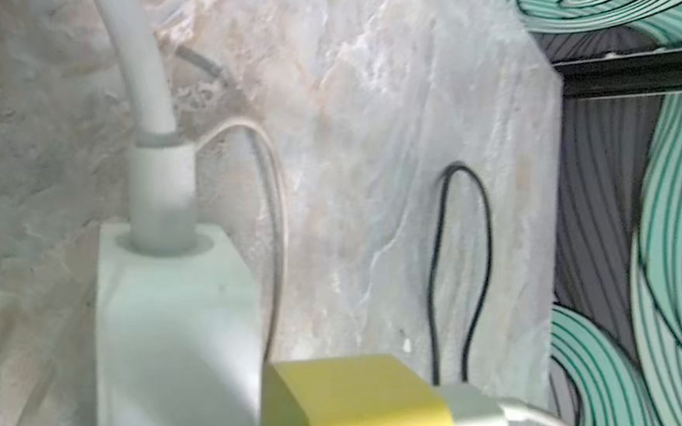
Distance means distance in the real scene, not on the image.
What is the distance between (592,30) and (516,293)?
0.871 feet

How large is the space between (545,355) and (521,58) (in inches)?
10.09

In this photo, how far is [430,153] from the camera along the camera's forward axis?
34.2 cm

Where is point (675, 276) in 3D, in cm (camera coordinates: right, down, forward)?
(29.3, 5.0, 62.4)

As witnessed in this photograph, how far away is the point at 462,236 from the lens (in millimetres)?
389

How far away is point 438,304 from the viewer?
14.03 inches

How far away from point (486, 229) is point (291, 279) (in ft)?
0.78

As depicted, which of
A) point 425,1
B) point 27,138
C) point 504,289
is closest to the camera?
point 27,138

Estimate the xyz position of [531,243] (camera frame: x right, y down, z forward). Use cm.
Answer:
(15.1, 2.1, 53.2)

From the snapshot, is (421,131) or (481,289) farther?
(481,289)

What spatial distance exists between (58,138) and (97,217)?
0.03m

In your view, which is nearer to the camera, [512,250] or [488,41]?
[488,41]

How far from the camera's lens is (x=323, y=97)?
9.57 inches

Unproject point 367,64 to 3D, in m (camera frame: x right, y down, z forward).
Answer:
(0.011, -0.070, 0.275)

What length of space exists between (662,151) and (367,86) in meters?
0.46

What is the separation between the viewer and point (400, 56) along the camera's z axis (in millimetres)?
306

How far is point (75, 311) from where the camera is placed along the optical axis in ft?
0.45

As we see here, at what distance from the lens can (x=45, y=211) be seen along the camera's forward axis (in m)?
0.13

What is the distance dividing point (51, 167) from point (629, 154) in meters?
0.63

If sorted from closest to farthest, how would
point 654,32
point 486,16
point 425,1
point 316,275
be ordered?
1. point 316,275
2. point 425,1
3. point 486,16
4. point 654,32

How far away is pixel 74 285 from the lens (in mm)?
136

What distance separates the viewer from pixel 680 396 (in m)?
0.61

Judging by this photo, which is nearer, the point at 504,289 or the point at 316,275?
the point at 316,275
